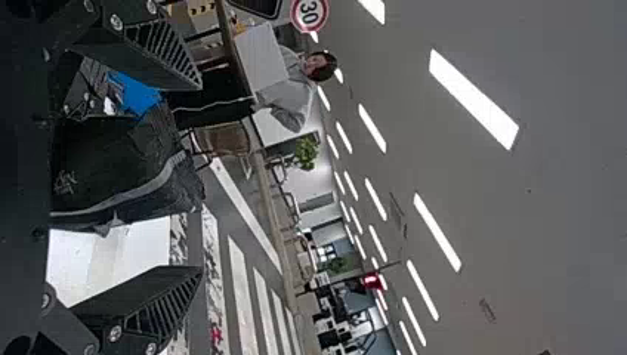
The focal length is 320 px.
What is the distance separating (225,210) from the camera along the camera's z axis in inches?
164.10

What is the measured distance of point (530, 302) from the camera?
9.739ft

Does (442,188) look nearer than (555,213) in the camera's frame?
No

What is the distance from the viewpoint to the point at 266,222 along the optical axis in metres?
6.952

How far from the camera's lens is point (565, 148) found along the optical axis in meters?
2.093

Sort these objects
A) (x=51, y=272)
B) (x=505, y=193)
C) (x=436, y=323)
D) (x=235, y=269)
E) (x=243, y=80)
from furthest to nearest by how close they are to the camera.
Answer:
(x=436, y=323) → (x=235, y=269) → (x=505, y=193) → (x=243, y=80) → (x=51, y=272)

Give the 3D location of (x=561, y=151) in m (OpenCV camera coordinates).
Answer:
(1.628, -0.164, 2.136)

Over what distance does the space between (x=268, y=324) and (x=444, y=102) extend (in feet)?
10.851

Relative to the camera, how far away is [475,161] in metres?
3.150

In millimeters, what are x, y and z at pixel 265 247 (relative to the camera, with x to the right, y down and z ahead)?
(-984, 1331, 5954)

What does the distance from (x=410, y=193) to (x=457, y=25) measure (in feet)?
9.321

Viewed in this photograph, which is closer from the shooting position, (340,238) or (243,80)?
(243,80)

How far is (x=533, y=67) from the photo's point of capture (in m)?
2.159

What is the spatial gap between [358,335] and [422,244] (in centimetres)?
463.5

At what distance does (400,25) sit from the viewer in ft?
12.543

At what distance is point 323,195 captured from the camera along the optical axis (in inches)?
325.94

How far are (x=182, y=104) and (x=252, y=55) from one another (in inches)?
19.60

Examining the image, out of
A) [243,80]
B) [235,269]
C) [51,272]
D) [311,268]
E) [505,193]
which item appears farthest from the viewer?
[311,268]

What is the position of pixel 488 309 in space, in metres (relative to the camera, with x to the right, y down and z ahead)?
(2.035, 1.603, 3.810)

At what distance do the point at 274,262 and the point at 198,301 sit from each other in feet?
12.848

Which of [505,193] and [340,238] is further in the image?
[340,238]

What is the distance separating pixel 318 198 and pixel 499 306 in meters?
5.199

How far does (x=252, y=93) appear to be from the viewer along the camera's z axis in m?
1.907
